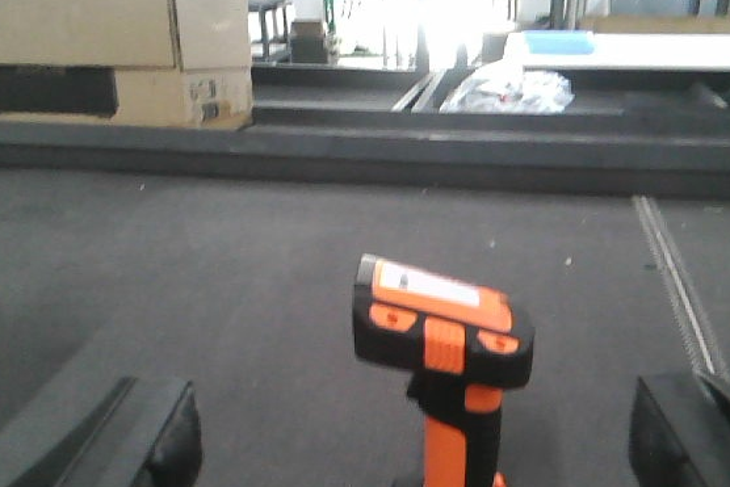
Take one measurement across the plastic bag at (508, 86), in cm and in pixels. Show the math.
True size ~ 27.3 cm
Opposite edges: (460, 86), (570, 88)
Size in pixels = sqrt((570 - 460)**2 + (88 - 86)**2) = 110 px
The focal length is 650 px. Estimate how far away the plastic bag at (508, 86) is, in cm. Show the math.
Depth = focal length * true size / size in pixels = 650 * 27.3 / 110 = 161.3 cm
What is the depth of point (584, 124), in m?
1.121
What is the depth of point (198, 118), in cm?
105.3
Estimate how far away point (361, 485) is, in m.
0.452
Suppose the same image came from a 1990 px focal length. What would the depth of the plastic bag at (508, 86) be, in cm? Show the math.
Depth = focal length * true size / size in pixels = 1990 * 27.3 / 110 = 493.9 cm
